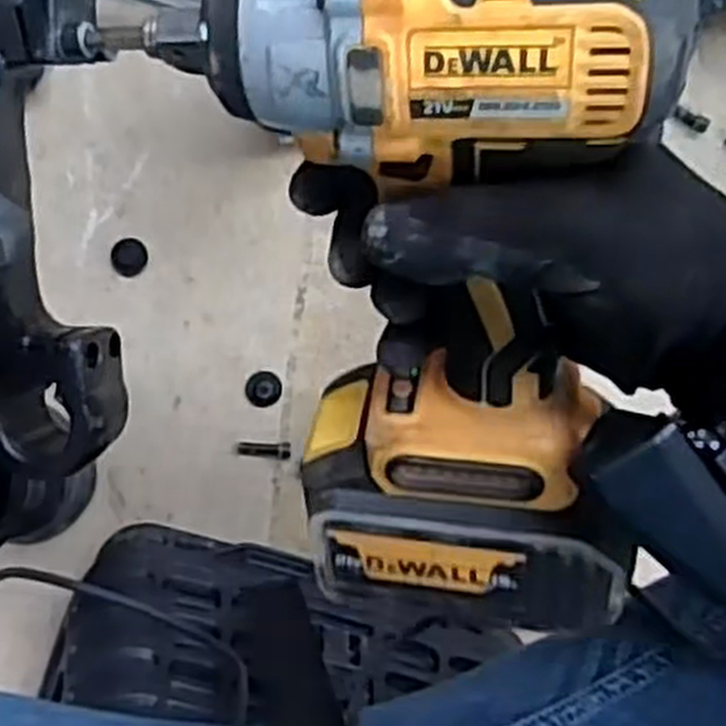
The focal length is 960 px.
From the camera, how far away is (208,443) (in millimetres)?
651

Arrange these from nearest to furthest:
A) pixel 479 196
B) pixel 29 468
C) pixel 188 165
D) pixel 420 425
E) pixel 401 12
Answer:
pixel 401 12
pixel 479 196
pixel 29 468
pixel 420 425
pixel 188 165

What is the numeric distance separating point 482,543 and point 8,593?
441 millimetres

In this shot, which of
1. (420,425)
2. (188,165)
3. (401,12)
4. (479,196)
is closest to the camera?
(401,12)

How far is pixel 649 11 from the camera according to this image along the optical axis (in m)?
0.221

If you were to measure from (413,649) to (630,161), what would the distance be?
16.07 inches

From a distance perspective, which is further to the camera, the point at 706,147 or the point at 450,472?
the point at 706,147

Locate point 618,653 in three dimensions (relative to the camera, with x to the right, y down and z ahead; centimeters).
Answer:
(10.4, 11.8, 41.1)

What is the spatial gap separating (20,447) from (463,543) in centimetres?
16.0

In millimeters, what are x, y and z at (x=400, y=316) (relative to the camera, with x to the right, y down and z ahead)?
(12, -15, 309)

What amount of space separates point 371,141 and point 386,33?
32 mm

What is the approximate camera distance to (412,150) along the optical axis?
0.256m

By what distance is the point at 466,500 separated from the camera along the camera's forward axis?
1.145ft

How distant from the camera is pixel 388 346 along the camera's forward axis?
1.047ft

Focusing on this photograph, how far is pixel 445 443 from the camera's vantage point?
0.338 m

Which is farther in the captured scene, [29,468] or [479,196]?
[29,468]

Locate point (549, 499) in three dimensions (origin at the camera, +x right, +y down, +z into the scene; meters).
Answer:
(0.063, 0.046, 0.340)

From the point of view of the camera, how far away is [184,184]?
612mm

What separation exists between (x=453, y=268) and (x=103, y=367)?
0.119 meters

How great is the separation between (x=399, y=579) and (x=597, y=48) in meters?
0.223

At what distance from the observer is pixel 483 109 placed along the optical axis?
0.787 ft

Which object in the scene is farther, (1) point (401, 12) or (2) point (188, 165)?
(2) point (188, 165)

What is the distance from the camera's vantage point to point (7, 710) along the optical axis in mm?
391
